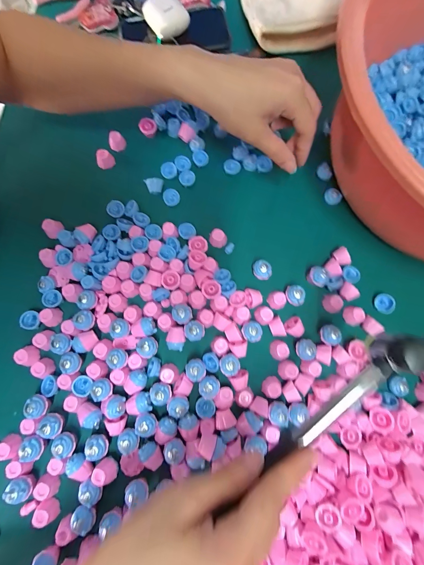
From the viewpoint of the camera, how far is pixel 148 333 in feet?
0.869

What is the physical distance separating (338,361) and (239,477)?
15.8 centimetres

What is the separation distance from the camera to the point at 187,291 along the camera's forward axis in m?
0.288

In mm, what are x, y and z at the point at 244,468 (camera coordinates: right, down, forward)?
(22, 126, 174)

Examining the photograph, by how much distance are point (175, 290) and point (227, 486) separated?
17.4 centimetres

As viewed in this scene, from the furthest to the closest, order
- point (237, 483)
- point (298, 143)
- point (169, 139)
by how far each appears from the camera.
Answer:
point (169, 139), point (298, 143), point (237, 483)

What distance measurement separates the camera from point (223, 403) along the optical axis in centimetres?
25.5

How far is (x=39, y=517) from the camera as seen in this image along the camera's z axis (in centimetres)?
22.9

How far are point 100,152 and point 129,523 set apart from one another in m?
0.348

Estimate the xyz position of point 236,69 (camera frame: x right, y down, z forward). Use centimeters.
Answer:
(2.0, -17.3, 20.8)

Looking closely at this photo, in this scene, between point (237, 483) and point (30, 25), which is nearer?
point (237, 483)

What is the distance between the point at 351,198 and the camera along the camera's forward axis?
0.983 feet

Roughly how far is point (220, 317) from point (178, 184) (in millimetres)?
171

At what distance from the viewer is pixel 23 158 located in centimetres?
29.7

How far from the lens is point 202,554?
13.5 cm

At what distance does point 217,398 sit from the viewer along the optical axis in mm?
255

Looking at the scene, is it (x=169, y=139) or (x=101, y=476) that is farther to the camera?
(x=169, y=139)

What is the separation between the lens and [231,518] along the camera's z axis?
0.486ft

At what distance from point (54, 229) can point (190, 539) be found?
0.299 meters

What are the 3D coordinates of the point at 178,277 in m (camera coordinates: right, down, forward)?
(-0.037, -0.006, 0.281)

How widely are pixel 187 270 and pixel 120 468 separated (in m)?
0.207

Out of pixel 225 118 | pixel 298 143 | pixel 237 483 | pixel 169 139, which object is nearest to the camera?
pixel 237 483

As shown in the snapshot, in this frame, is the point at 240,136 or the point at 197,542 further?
the point at 240,136
